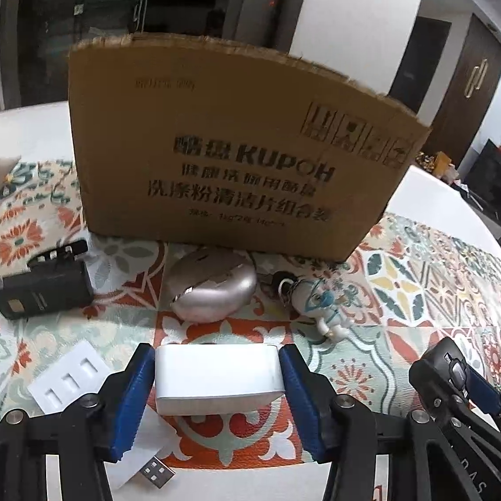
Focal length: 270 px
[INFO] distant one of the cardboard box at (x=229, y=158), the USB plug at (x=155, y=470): cardboard box
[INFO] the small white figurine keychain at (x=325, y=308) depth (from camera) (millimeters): 173
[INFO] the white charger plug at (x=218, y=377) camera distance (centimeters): 9.9
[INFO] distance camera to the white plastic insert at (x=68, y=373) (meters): 0.125
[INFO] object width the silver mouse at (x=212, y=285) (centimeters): 5.9
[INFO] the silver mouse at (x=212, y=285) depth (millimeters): 161
